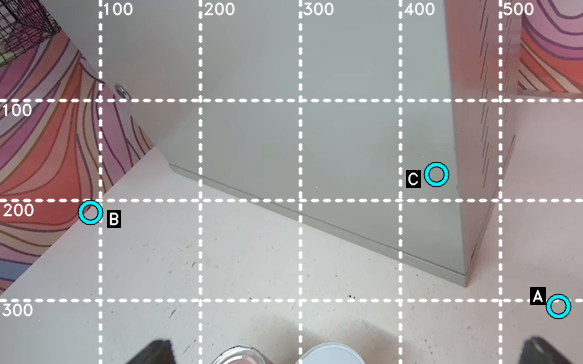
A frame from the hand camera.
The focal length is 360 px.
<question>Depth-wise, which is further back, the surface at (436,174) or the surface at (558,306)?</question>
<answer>The surface at (558,306)</answer>
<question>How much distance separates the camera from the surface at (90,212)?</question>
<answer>Around 70.9 centimetres</answer>
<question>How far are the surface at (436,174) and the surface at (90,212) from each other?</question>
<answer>Around 64.4 centimetres</answer>
